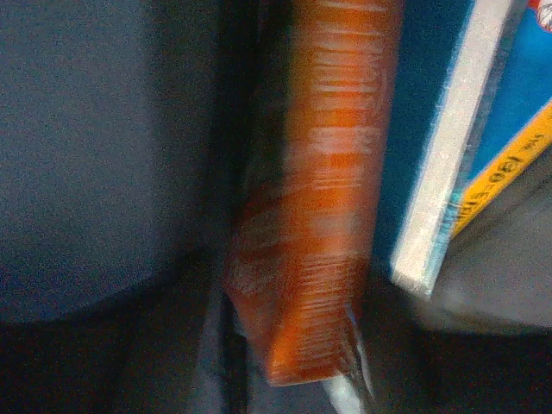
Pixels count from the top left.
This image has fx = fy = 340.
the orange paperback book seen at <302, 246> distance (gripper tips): 6.1 centimeters
